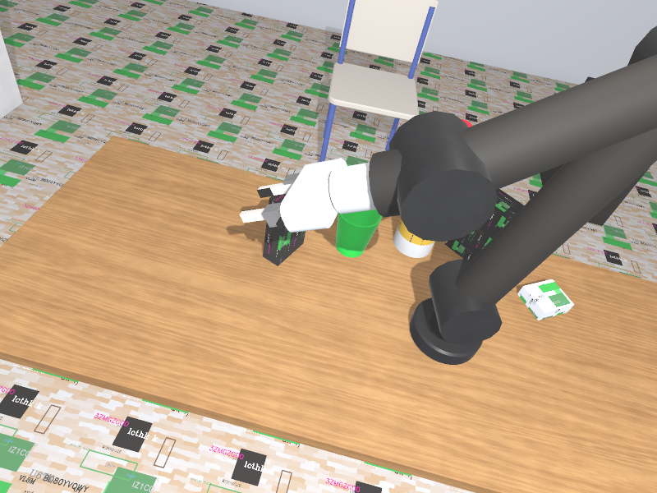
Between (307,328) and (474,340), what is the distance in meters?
0.294

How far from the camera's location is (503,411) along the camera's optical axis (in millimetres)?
812

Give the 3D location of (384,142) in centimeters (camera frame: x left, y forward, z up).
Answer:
(-34.3, 288.4, 63.4)

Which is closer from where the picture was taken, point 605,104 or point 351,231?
point 605,104

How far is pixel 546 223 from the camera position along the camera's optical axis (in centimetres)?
65.8

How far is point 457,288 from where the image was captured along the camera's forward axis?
79.1 cm

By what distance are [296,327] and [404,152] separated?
0.441 meters

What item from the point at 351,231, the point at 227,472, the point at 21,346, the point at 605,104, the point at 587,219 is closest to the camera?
the point at 605,104

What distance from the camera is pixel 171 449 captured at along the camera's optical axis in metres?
1.451

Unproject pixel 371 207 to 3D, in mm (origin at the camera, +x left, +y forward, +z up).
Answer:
(-52, 565, 47)

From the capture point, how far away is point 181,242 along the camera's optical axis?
3.111 ft

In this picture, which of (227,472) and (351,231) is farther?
(227,472)

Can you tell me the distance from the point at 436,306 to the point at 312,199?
0.372 m

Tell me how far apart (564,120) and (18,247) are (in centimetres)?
91.1

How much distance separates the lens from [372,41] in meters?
2.391

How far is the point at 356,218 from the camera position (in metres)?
1.013

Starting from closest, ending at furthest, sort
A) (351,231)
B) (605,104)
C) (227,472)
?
1. (605,104)
2. (351,231)
3. (227,472)

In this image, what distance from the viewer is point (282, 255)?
0.939 m

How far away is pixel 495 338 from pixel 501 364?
0.058 m

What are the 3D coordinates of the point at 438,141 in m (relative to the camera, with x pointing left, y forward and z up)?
(-0.116, 0.502, 0.111)

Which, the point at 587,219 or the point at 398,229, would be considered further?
the point at 398,229

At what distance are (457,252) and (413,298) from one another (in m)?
0.188

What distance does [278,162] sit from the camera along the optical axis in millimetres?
2558
